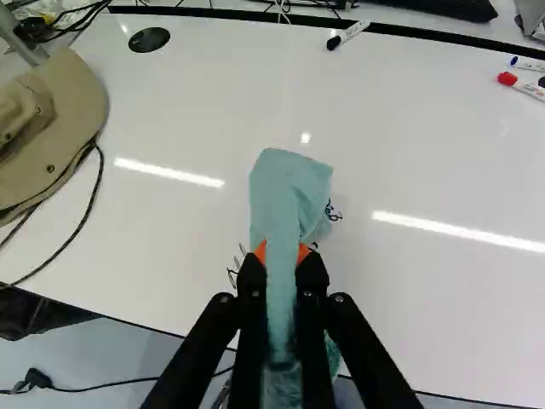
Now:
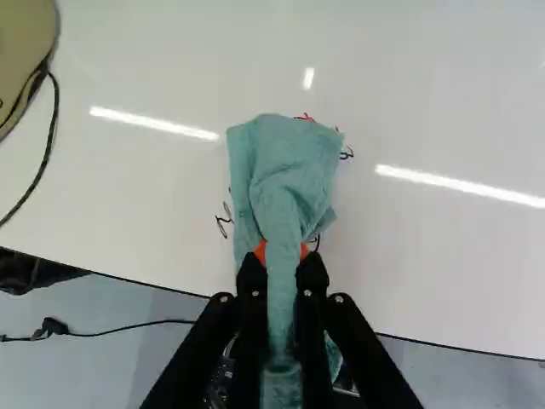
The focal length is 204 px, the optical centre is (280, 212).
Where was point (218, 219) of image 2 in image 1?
[229, 271]
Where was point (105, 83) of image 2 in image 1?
[143, 157]
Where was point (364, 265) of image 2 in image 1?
hidden
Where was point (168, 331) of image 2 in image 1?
hidden
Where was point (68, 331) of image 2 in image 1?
[52, 385]
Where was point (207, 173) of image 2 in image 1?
[222, 230]
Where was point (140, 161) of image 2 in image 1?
[166, 220]
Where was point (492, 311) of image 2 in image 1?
[476, 356]
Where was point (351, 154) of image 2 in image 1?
[340, 217]
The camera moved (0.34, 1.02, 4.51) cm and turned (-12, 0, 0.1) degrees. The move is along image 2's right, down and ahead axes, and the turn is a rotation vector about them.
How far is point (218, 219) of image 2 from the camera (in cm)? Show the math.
Same point in image 1: (229, 271)
Lens distortion: small
Corrected for the turn = (229, 271) rotated by (12, 0, -0.1) degrees = (231, 227)
Disparity in x = 231 − 218 = 13 px
Pixels from centre = 231 − 280 = -49 px
Depth = (focal length × move right − pixels from centre × move ahead) / disparity = (204 × 0.34 − (-49) × 4.51) / 13 = (69.36 − (-220.99)) / 13 = 290.35 / 13 = 22.3 cm
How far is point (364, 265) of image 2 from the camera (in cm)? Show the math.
Same point in image 1: hidden, so can't triangulate
Depth by eye ≈ 20.4 cm
